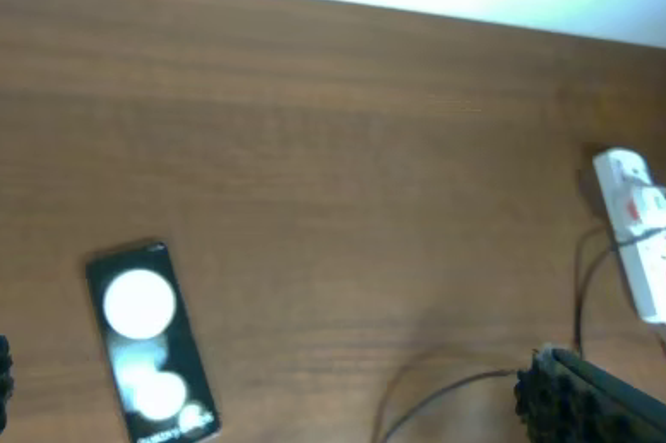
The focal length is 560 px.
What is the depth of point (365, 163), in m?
0.60
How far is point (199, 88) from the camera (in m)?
0.56
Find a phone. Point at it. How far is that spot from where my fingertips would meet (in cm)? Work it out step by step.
Where the fingertips would meet: at (272, 373), depth ≈ 9.5 cm
Phone: at (165, 395), depth ≈ 44.4 cm
Forward = object depth − fingertip depth = 44.4 − 9.5 = 34.9 cm
Right of the fingertips ≈ -9.0 cm
Down from the fingertips ≈ 14.2 cm
Total distance = √(forward² + right² + down²) = √(34.9² + (-9.0)² + 14.2²) = 38.7 cm
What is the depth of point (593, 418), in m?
0.08
